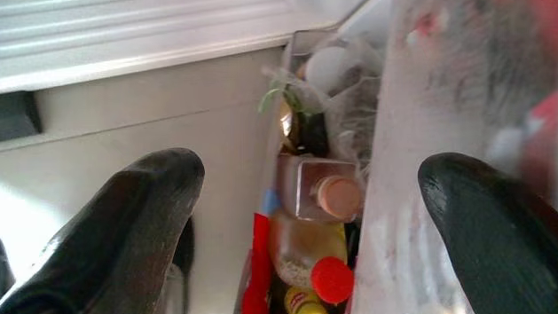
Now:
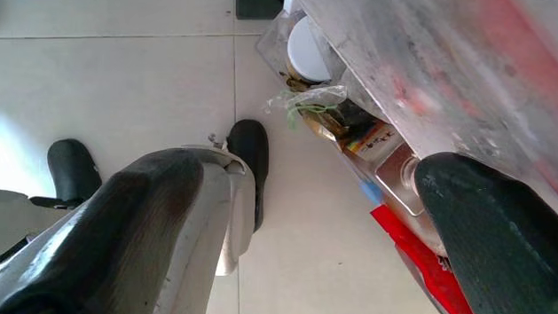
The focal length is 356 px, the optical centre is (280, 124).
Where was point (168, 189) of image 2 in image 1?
on the gripper
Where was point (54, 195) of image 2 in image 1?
hidden
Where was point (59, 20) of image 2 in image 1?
[114, 111]
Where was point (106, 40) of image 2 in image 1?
[166, 121]
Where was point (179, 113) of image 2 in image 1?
[252, 178]
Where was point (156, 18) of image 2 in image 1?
[213, 90]
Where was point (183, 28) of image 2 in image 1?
[241, 96]
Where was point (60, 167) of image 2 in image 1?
hidden
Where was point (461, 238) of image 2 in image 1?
on the gripper
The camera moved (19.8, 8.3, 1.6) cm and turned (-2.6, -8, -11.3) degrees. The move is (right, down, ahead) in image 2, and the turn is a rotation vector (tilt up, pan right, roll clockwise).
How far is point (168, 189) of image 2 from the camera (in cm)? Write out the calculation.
In image 1: it moves with the camera, so can't triangulate
Estimated depth ≈ 7.8 cm
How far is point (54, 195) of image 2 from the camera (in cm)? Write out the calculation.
In image 1: hidden, so can't triangulate
Estimated depth ≈ 61.7 cm
